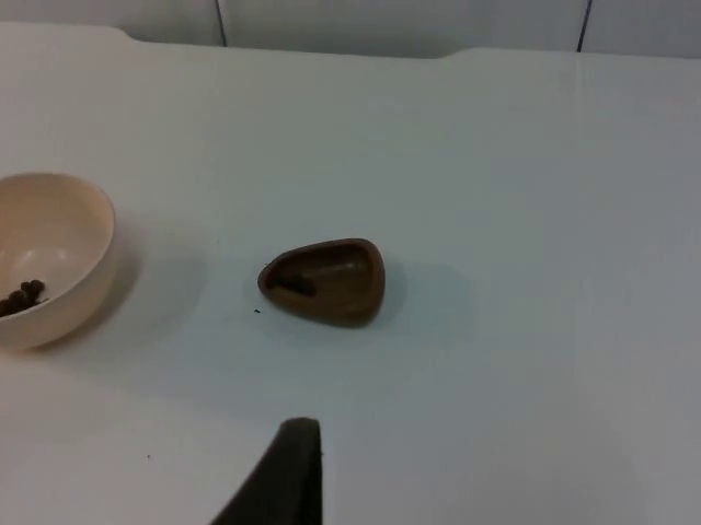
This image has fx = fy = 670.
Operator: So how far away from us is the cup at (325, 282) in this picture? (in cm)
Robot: The camera is 50.1 cm from the cup at (325, 282).
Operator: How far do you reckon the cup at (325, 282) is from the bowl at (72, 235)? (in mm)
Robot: Around 211 mm, point to point.
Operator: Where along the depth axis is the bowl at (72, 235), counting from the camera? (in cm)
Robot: It's 53.9 cm away.
